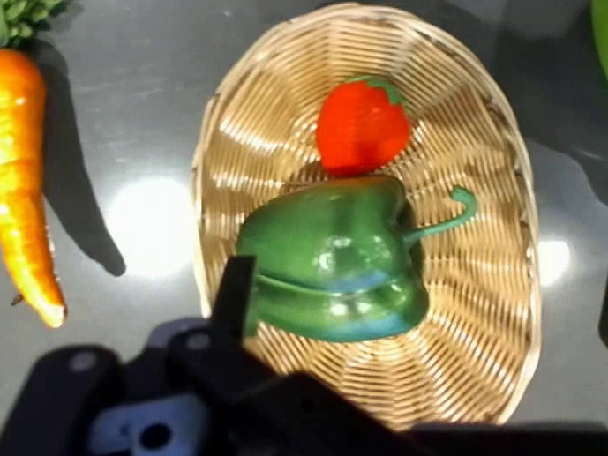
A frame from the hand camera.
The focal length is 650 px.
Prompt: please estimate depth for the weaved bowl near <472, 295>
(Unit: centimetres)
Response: 33.7 centimetres, roughly.

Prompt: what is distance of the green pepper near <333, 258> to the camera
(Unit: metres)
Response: 0.267 metres, roughly.

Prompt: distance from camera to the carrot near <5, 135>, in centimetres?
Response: 31.4 centimetres, roughly.

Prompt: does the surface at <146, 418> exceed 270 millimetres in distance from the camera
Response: No.

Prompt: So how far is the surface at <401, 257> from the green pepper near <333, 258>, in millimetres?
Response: That's roughly 30 millimetres.

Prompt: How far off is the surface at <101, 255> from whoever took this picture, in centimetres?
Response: Looks like 36.8 centimetres.

